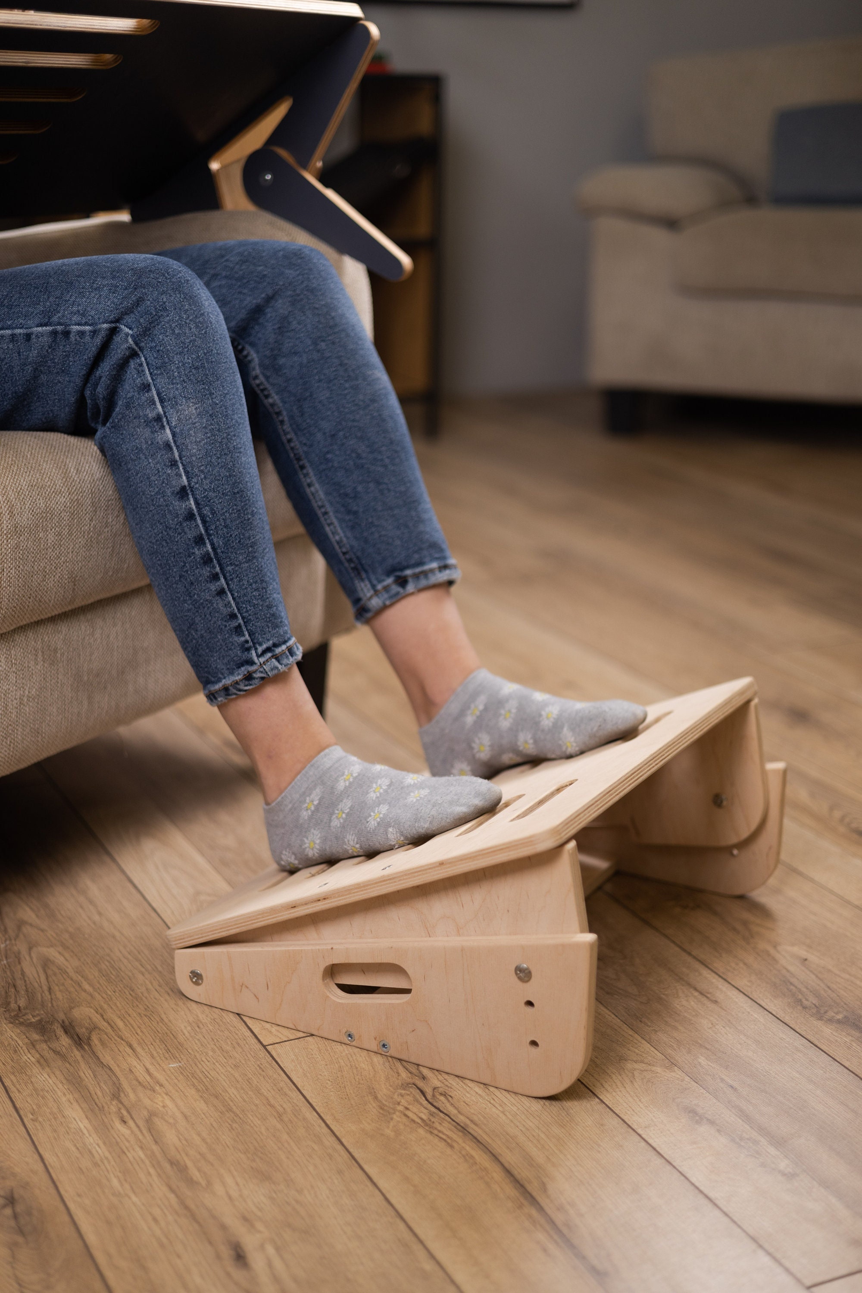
the handle cutout in wood at (367, 979) ↔ the gray ankle sock at (365, 810) distance (m) ... 0.16
depth reading for the gray ankle sock at (365, 810) (m) ... 1.73
depth at the handle cutout in wood (m) ... 1.73
point (185, 1013) depth estimate (m) ... 1.78
camera-to-point (824, 786) distance (m) ... 2.25
point (64, 646) distance from lens (m) ... 1.88
depth to point (768, 1042) (m) ... 1.73
